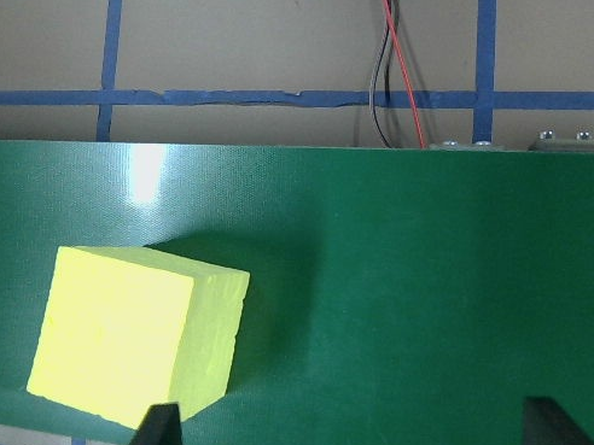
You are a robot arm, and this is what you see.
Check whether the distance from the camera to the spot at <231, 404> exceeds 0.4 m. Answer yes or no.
No.
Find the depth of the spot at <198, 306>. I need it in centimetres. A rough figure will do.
The spot at <198, 306> sits about 22 cm away.
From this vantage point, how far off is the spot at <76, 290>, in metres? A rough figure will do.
About 0.22 m from the camera.
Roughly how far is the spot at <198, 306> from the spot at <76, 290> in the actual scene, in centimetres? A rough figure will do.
About 5 cm.
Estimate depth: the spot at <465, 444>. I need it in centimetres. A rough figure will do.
Around 24 cm.
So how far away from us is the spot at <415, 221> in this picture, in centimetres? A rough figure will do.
That's 24 cm.
